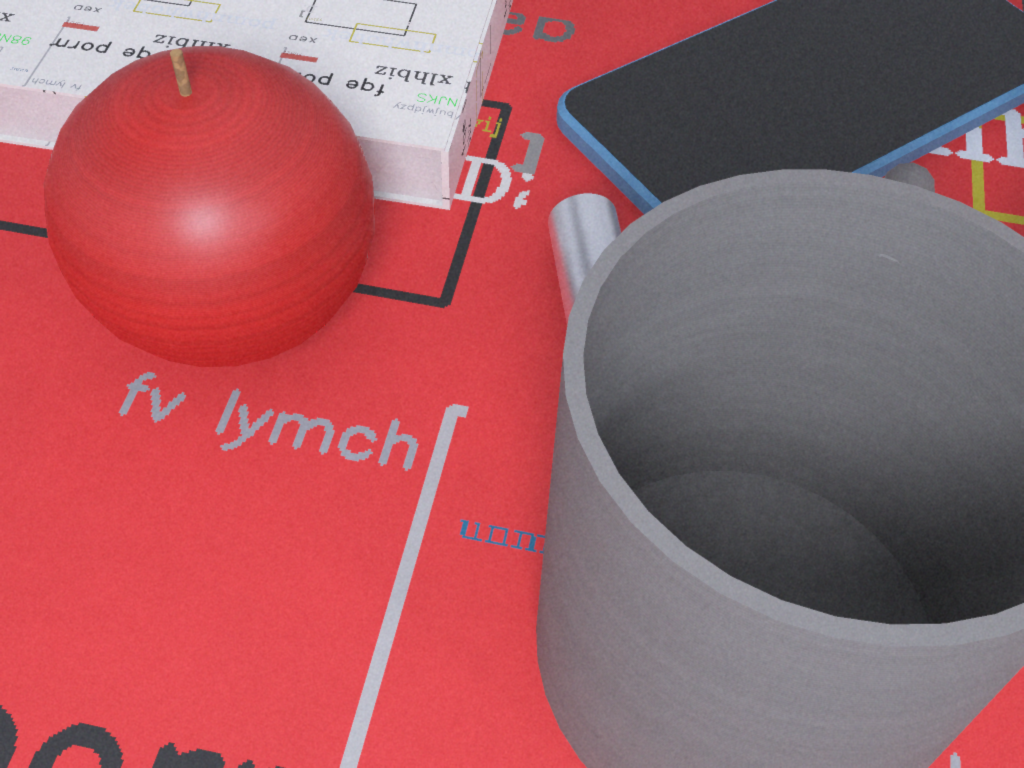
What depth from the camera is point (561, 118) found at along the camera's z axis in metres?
0.339

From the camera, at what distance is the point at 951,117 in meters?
0.340

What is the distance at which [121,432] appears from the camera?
0.278 metres

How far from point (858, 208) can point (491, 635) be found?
116 mm

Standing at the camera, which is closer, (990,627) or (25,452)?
(990,627)

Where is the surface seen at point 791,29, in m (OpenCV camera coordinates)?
(0.086, -0.109, 0.363)

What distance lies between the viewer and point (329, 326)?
29.9 cm

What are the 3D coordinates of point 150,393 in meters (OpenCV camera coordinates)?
(-0.088, 0.002, 0.285)

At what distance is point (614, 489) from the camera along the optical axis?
0.529ft

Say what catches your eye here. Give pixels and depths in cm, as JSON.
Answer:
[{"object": "mug", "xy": [795, 471], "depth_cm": 26.6}]

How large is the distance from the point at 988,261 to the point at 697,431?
3.08 inches

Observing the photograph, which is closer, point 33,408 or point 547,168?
point 33,408

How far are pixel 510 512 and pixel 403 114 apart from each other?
115 millimetres

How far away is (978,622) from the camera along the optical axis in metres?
0.151

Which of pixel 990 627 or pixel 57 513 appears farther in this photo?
pixel 57 513

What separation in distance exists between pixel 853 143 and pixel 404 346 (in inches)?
5.57

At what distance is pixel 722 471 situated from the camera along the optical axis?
0.891 feet

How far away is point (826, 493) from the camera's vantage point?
266 millimetres
